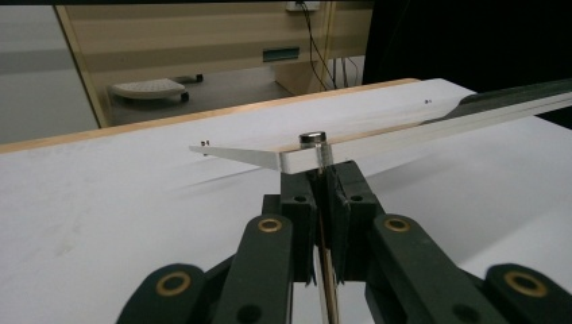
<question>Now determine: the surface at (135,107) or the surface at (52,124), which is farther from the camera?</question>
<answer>surface at (135,107)</answer>
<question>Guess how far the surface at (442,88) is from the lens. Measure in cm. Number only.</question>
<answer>59</answer>
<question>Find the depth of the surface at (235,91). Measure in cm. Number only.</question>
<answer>197</answer>
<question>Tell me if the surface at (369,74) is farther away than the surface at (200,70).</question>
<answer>yes</answer>
